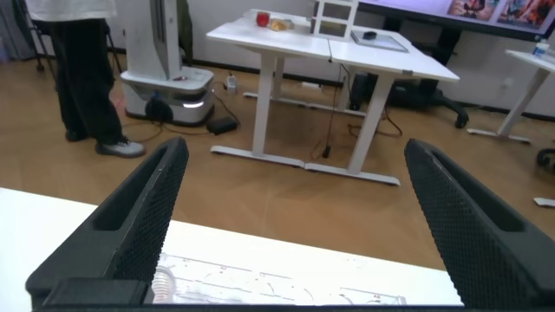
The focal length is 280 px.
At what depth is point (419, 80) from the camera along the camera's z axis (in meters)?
2.952

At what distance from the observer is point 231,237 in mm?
386

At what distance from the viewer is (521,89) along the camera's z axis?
2.947m

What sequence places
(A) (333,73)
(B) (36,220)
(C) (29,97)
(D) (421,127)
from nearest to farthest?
(B) (36,220) → (C) (29,97) → (D) (421,127) → (A) (333,73)

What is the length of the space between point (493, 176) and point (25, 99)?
3411 mm

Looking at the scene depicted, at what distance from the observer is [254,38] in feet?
4.493

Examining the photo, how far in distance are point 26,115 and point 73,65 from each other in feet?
3.114

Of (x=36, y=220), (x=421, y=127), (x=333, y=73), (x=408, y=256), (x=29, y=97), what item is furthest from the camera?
(x=333, y=73)

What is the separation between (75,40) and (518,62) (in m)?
3.706

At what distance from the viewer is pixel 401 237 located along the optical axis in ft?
4.554

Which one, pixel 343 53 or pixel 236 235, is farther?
pixel 343 53

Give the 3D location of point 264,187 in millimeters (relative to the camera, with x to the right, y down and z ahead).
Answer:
(-62, 159, 1561)

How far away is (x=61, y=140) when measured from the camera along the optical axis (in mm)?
1683

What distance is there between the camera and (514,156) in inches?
89.05

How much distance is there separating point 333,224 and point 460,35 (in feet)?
8.198

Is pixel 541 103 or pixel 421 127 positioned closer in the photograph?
pixel 421 127

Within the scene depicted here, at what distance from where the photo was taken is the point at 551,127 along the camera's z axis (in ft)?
9.525

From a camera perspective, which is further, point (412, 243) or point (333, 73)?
point (333, 73)

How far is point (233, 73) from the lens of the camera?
10.116 feet

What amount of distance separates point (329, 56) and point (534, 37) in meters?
2.253

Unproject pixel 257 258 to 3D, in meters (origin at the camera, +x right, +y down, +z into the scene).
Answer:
(-0.023, 0.129, 0.362)

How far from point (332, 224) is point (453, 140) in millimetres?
1607

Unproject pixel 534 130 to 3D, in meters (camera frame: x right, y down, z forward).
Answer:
(2.590, -0.283, 2.782)
